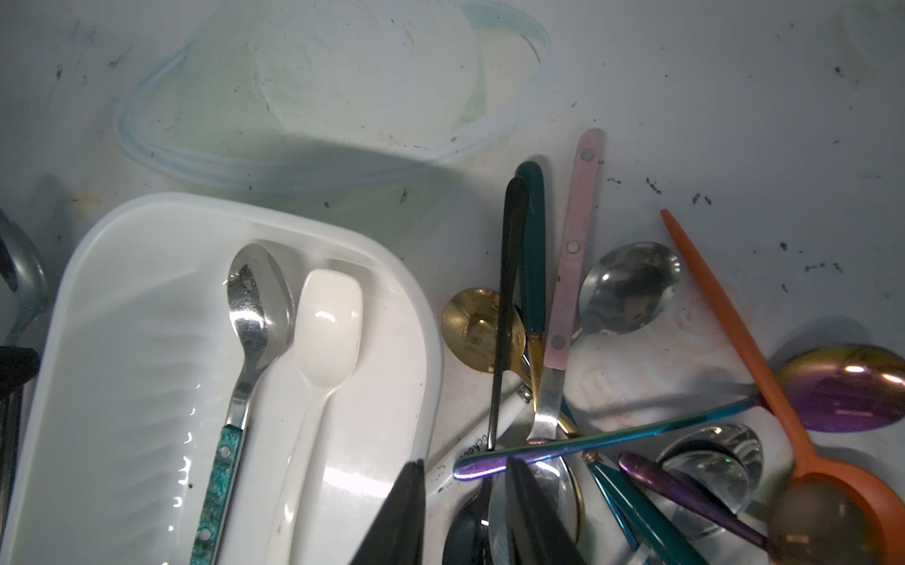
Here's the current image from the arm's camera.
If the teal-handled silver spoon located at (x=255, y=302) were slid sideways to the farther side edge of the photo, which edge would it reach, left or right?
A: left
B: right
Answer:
B: right
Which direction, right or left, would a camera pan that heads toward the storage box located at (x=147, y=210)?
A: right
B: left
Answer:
B: left
